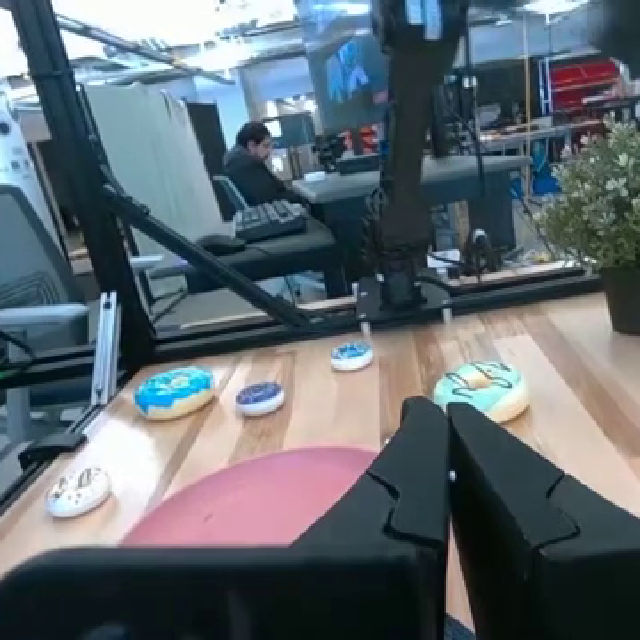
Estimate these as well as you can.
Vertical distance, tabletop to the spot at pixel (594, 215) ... 135 mm
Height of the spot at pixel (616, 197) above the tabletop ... 150 mm
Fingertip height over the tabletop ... 202 mm
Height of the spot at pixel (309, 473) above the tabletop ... 17 mm
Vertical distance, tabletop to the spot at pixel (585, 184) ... 163 mm
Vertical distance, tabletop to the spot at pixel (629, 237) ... 110 mm
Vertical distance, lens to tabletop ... 258 mm
